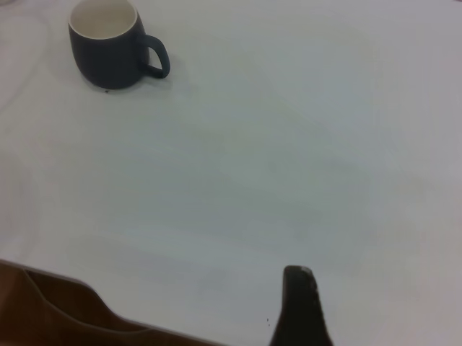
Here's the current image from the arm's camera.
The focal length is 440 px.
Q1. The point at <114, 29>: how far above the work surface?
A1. 5.8 centimetres

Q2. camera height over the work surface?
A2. 45.6 centimetres

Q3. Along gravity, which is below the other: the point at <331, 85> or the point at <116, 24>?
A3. the point at <331, 85>

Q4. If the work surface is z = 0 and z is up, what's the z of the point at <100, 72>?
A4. 3.5 centimetres

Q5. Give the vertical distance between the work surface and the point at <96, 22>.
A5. 6.2 centimetres

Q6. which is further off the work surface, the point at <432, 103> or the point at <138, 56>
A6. the point at <138, 56>

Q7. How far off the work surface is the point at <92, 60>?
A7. 5.5 centimetres

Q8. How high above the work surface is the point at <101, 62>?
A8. 5.4 centimetres

